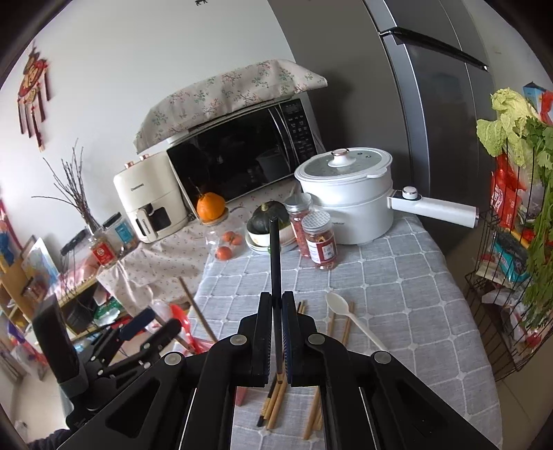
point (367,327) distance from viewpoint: 12.3 inches.
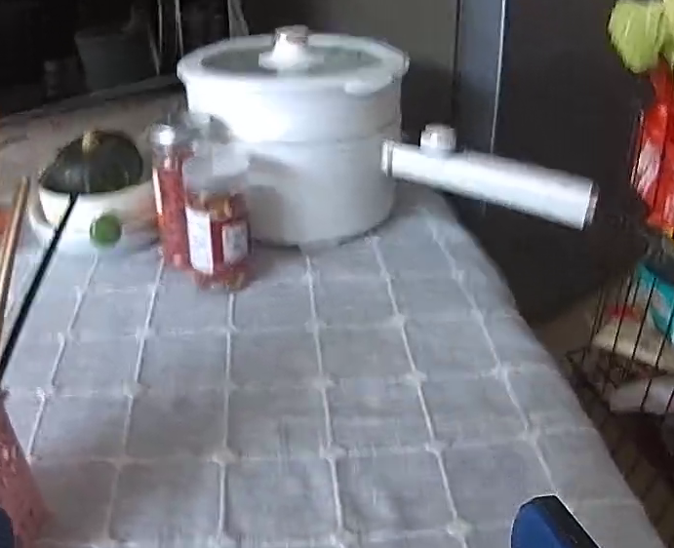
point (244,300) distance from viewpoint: 21.0 inches.
